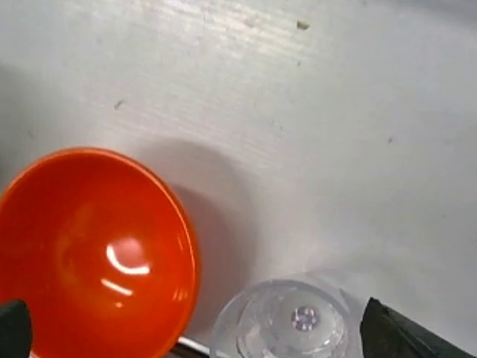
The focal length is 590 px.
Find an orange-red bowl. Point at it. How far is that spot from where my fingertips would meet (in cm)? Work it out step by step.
Where the fingertips would meet: pixel (193, 319), depth ≈ 14.9 cm
Orange-red bowl: pixel (91, 242), depth ≈ 32.4 cm
Ahead = object depth - fingertip depth = 32.4 - 14.9 = 17.5 cm
Right of the fingertips ≈ -6.3 cm
Down from the fingertips ≈ -2.1 cm
Distance = √(ahead² + right² + down²) = √(17.5² + (-6.3)² + (-2.1)²) = 18.7 cm
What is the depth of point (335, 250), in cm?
30.1
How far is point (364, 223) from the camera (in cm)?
29.6
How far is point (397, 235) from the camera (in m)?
0.292
